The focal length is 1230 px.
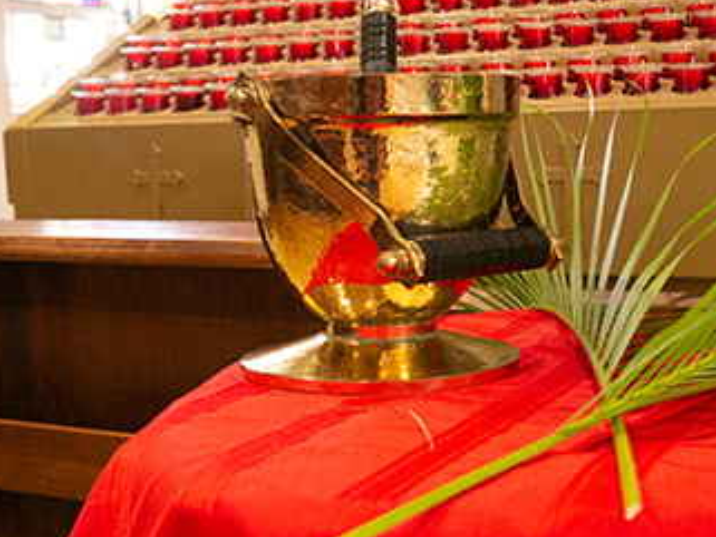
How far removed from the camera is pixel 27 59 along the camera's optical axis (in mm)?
7699

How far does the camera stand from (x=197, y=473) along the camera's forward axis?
701 millimetres

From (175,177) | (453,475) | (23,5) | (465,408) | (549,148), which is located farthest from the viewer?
(23,5)

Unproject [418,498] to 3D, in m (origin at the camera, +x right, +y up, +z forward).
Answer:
(0.03, -0.12, 0.62)

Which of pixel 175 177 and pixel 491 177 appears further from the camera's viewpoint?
pixel 175 177

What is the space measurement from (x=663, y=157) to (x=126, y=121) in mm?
1833

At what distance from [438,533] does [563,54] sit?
128 inches

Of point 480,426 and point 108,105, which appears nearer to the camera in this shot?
point 480,426

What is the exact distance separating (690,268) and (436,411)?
2.40 meters

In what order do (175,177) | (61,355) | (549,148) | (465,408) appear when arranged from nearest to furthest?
(465,408) → (61,355) → (549,148) → (175,177)

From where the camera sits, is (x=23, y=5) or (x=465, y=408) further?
(x=23, y=5)

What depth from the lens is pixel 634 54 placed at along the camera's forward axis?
3.51 m

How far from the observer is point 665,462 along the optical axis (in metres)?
0.65

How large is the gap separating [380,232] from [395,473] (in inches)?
7.7

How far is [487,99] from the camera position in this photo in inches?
33.5

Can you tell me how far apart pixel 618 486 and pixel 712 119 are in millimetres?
2652

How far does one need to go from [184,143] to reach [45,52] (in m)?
4.19

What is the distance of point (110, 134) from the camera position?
409 centimetres

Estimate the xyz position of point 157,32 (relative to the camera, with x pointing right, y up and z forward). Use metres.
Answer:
(-0.77, 0.91, 4.82)

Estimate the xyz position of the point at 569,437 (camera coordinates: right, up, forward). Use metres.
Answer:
(0.12, -0.10, 0.70)

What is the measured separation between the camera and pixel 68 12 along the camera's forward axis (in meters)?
7.95

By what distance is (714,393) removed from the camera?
0.78 m

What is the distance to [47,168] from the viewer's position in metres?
4.20
